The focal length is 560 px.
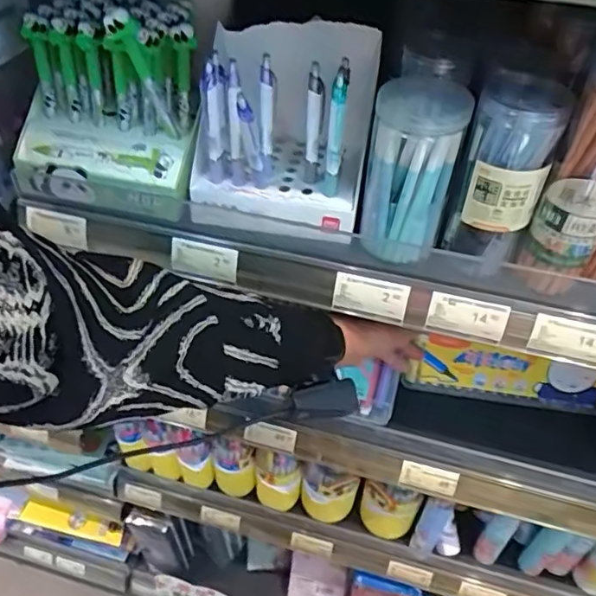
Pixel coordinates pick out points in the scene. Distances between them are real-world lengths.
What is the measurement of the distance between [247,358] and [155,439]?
1.530 feet

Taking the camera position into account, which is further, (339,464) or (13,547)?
(13,547)

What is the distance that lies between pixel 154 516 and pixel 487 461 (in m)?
0.59

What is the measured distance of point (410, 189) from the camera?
0.44m

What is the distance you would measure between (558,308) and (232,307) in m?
0.27

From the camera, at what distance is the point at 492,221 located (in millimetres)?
443

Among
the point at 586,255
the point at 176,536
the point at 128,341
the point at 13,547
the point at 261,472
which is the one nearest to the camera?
the point at 128,341

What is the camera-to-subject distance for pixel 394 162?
1.443ft

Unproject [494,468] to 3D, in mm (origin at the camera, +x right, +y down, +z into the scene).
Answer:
(224, 195, 640)

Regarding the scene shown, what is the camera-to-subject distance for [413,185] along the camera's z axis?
43.8 centimetres

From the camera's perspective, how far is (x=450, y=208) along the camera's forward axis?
47.1 centimetres

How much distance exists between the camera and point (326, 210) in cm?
49.3

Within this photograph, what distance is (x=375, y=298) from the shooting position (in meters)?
0.50

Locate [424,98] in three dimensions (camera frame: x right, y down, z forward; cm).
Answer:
(9.9, -15.7, 43.9)

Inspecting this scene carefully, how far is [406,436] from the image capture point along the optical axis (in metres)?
0.65

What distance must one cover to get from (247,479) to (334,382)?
0.42 m

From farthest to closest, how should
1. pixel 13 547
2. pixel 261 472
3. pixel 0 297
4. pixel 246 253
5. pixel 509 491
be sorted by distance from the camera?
pixel 13 547 → pixel 261 472 → pixel 509 491 → pixel 246 253 → pixel 0 297

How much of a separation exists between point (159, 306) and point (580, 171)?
1.063 feet

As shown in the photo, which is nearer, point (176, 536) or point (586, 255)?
point (586, 255)

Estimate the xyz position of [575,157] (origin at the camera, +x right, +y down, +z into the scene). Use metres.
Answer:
(0.201, -0.102, 0.406)

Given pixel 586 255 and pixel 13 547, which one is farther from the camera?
pixel 13 547

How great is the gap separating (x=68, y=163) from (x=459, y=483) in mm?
546

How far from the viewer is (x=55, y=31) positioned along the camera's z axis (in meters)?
0.48
